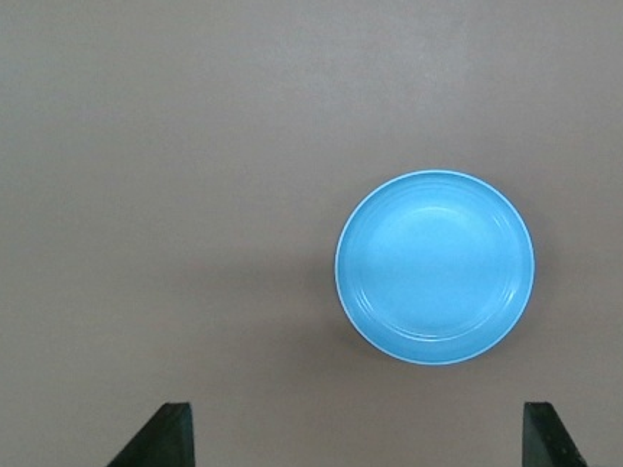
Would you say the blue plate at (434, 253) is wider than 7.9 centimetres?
yep

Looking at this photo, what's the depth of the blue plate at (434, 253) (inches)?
22.5 inches

